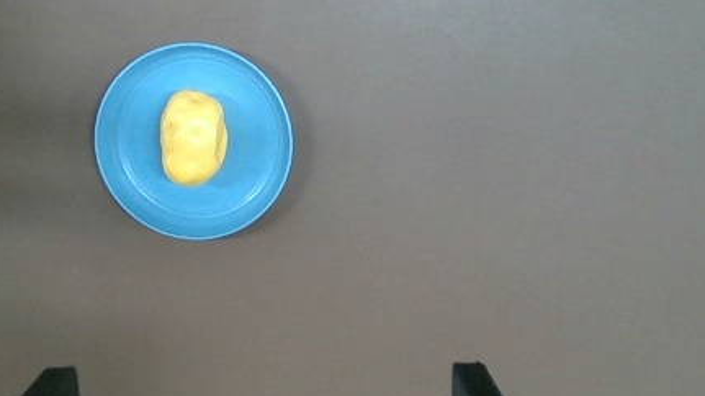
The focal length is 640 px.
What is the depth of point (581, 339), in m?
0.672
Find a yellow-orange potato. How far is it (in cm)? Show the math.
Position in the image: (193, 138)
Endpoints: (194, 90), (194, 185)
Size in the image = 185 − 90 = 95 px
Real size ≈ 9.1 cm
Depth = focal length × real size ÷ size in the image = 640 × 9.1 ÷ 95 = 61.3 cm
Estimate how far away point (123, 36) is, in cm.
63.7
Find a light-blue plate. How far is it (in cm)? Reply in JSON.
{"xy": [255, 175], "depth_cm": 64.6}
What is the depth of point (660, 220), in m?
0.649
